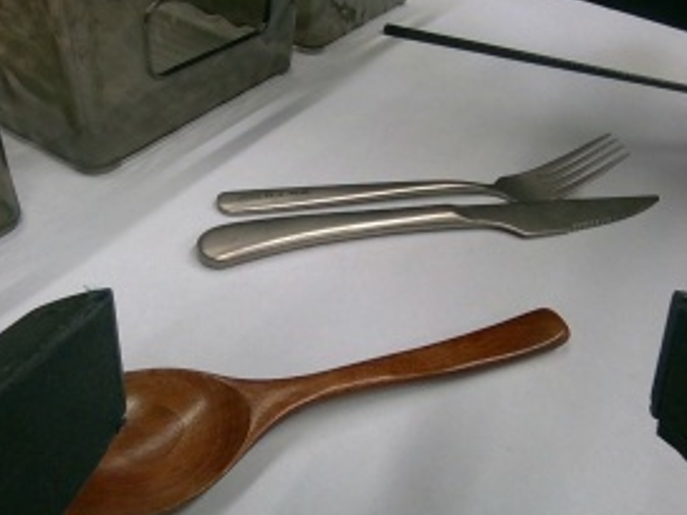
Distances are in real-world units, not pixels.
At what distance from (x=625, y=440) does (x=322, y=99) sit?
0.224m

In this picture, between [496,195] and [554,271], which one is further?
[496,195]

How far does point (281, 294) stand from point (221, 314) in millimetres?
23

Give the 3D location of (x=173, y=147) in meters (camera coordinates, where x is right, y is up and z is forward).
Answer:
(-0.078, 0.050, 0.252)

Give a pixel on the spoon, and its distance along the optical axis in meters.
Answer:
(309, 392), 0.161 meters

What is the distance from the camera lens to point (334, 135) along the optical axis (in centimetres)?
28.2

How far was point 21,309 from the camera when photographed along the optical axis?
0.175 metres

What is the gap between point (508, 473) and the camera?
16.0 cm

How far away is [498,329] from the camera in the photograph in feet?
0.637

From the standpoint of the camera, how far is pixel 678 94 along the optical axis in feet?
1.288

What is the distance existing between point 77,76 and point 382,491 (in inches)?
6.95

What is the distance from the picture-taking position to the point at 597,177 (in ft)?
0.957

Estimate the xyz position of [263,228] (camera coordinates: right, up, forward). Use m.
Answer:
(-0.031, 0.011, 0.216)

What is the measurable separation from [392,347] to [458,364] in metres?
0.023

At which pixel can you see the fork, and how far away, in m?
(433, 188), 0.254 m

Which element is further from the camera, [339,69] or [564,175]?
[339,69]

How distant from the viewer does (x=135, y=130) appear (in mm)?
232

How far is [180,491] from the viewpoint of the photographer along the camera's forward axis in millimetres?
134

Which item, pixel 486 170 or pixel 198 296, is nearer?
pixel 198 296
